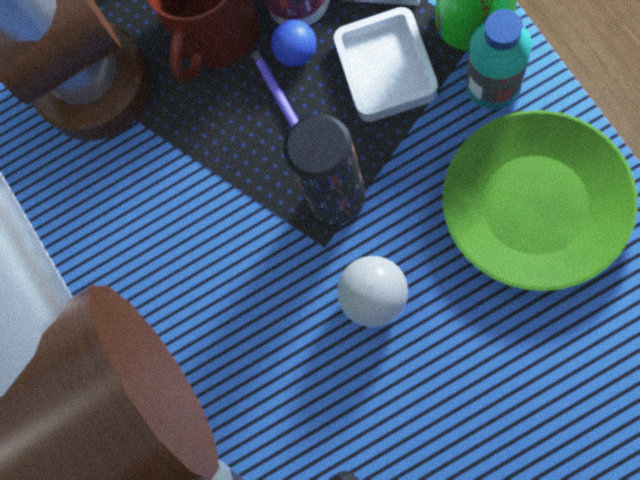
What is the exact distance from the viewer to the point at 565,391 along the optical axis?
638 millimetres

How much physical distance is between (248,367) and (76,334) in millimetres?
419

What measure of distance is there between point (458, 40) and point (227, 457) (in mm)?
431

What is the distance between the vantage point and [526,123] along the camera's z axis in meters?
0.682

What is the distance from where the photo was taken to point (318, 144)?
580mm

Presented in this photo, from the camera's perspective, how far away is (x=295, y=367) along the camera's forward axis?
67.5cm

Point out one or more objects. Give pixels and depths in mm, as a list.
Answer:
- mug (207, 32): 697 mm
- plate (540, 200): 678 mm

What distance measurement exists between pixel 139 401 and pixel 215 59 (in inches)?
21.02

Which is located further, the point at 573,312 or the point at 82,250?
the point at 82,250

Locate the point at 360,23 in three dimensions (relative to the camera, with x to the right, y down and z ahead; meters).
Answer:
(0.039, -0.207, 0.731)

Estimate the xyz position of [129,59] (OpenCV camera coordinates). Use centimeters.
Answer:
(-18.4, -17.4, 73.7)

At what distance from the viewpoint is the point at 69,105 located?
733 millimetres

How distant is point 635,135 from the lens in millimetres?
1454

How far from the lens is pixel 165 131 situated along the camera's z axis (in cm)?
75.1

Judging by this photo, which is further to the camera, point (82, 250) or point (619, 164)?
point (82, 250)

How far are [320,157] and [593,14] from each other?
116.5 centimetres

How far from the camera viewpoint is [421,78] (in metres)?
0.723

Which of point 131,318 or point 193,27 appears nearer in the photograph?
point 131,318
